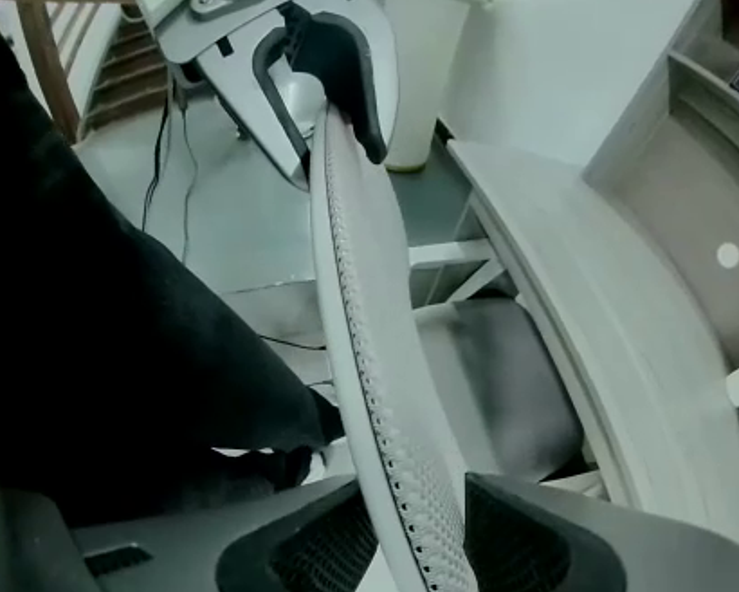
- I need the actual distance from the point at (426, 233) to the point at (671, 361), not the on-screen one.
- ~0.825 m
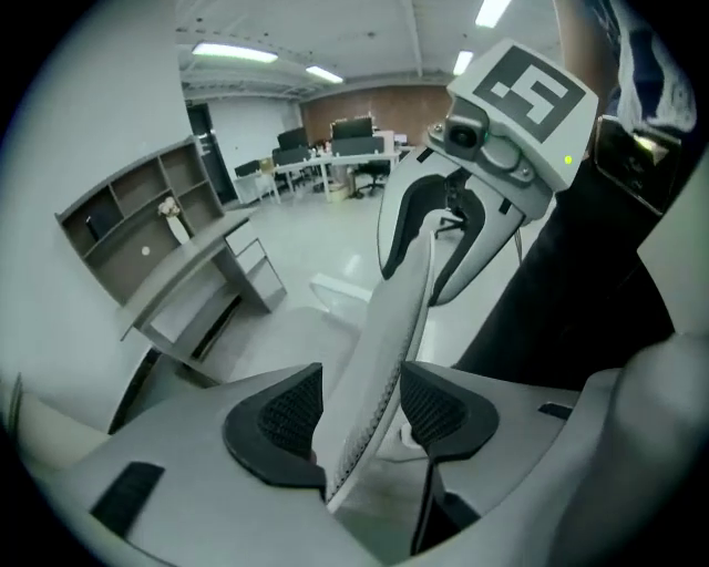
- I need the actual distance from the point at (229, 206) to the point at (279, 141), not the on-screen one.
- ~1.960 m
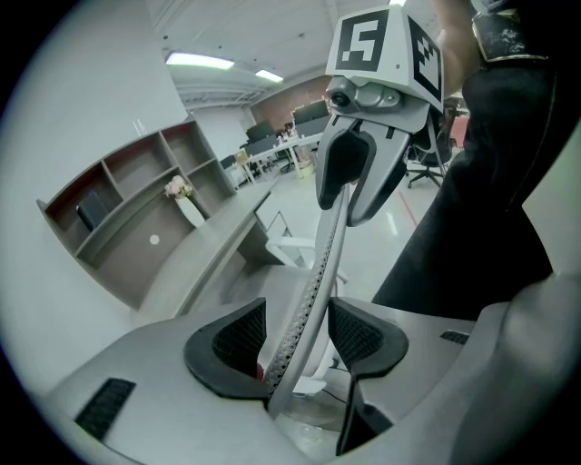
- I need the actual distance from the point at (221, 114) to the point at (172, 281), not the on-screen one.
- ~5.198 m
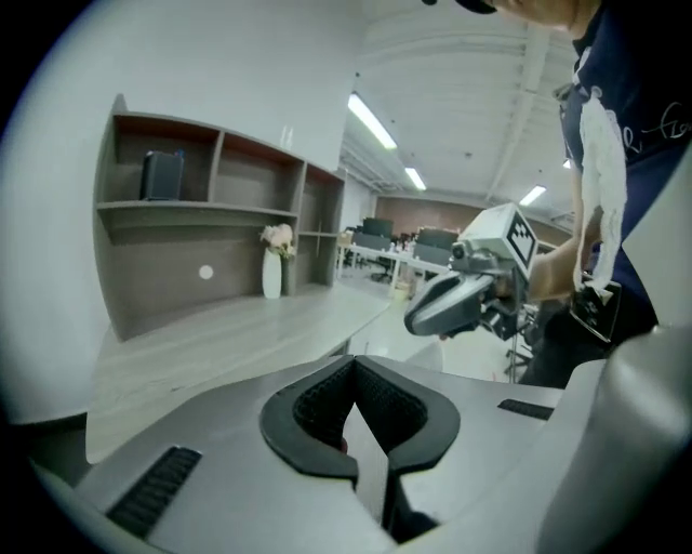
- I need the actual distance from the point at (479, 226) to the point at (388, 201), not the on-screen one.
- ~5.549 m
